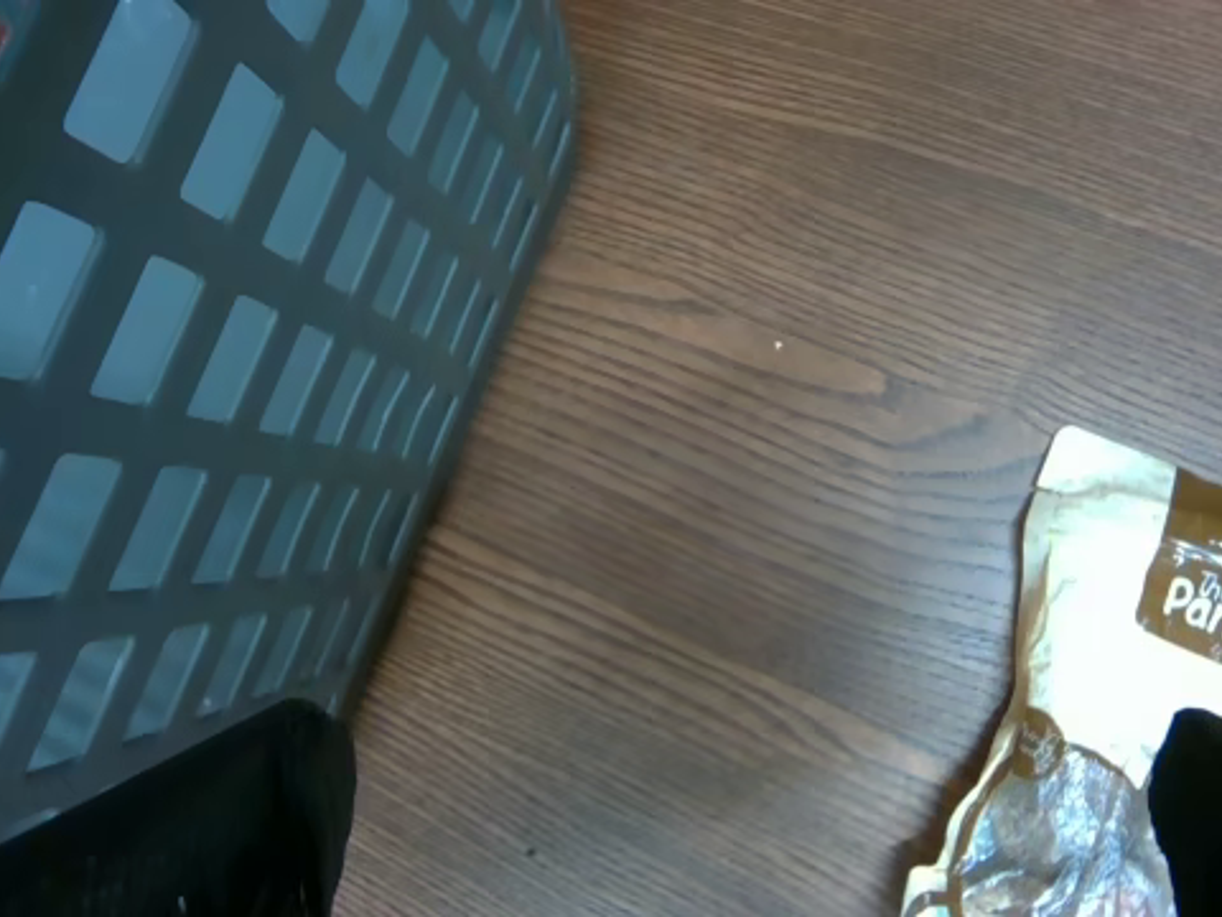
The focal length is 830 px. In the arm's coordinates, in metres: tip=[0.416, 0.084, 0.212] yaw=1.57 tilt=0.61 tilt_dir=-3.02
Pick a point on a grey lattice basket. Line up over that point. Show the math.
Grey lattice basket: pixel (243, 182)
Where the gripper would land: (783, 635)
Gap right in the image ≈ -0.095 m
Gap up in the image ≈ 0.092 m
Image right, in the arm's axes = (cos(yaw), sin(yaw)) = (cos(1.57), sin(1.57)) = (0.001, 1.000)
Image up, in the arm's axes = (-sin(yaw), cos(yaw)) = (-1.000, 0.001)
Move = gap right × image right + gap up × image up = -0.095 × (0.001, 1.000) + 0.092 × (-1.000, 0.001) = (-0.092, -0.095) m
New position = tip + move = (0.416, 0.084) + (-0.092, -0.095) = (0.324, -0.011) m
Length of the move = √((-0.092)² + (-0.095)²) = 0.132 m
Already lined up (within 0.02 m)? 0.132 ≥ 0.02, so no
